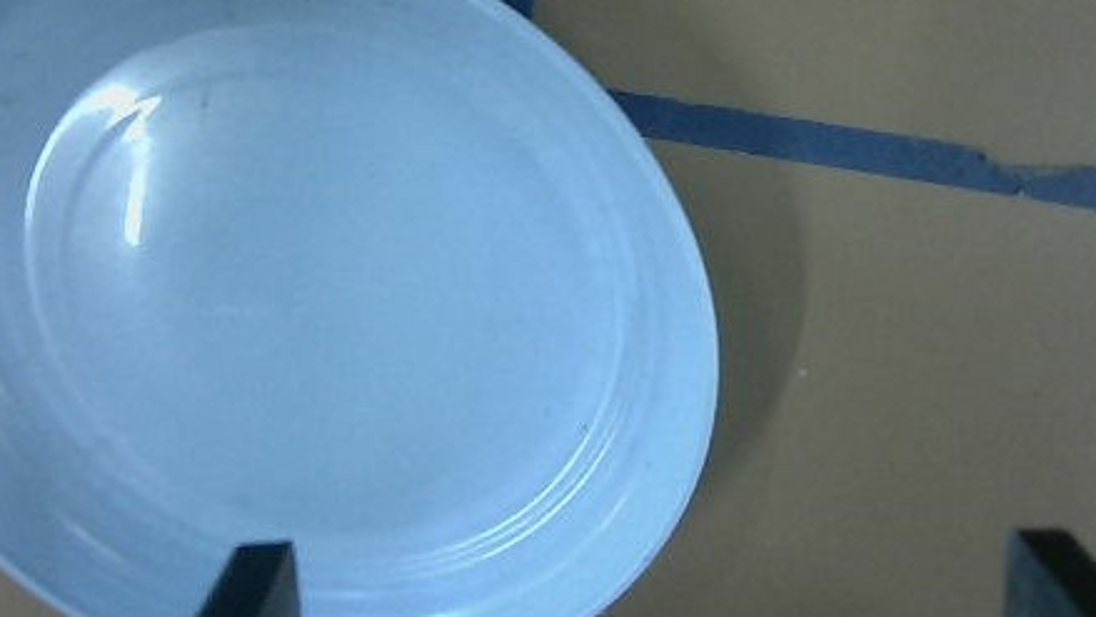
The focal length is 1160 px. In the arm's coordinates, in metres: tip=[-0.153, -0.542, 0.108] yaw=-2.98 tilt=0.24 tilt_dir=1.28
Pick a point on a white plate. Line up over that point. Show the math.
White plate: at (245, 236)
Spot straight below the gripper: (658, 284)
Error right in the image ≈ -0.096 m
Error up in the image ≈ 0.001 m
Image right, in the arm's axes = (cos(yaw), sin(yaw)) = (cos(-2.98), sin(-2.98)) = (-0.987, -0.161)
Image up, in the arm's axes = (-sin(yaw), cos(yaw)) = (0.161, -0.987)
Move = error right * image right + error up * image up = -0.096 * (-0.987, -0.161) + 0.001 * (0.161, -0.987) = (0.095, 0.014) m
Target = tip + move = (-0.153, -0.542) + (0.095, 0.014) = (-0.058, -0.528) m
Length of the move = sqrt(0.095^2 + 0.014^2) = 0.096 m
Lined up before the move (within 0.02 m)? 0.096 >= 0.02, so no
